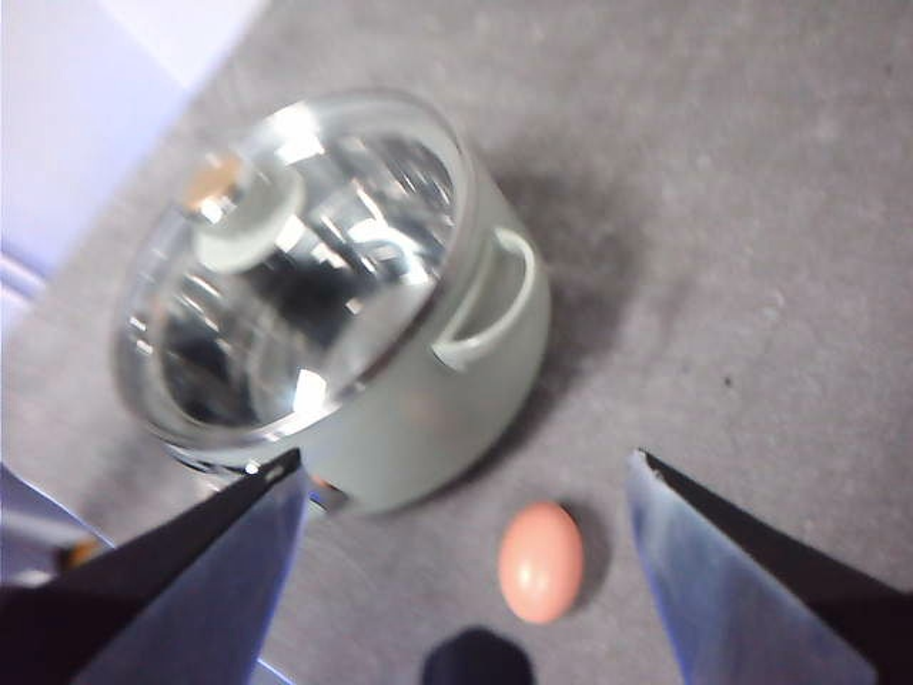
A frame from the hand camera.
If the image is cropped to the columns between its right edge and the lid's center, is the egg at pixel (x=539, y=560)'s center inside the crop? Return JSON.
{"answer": "yes"}
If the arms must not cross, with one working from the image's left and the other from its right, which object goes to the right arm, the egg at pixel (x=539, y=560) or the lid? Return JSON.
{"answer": "the egg"}
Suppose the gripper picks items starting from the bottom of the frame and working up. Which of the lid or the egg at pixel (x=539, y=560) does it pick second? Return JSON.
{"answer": "the lid"}
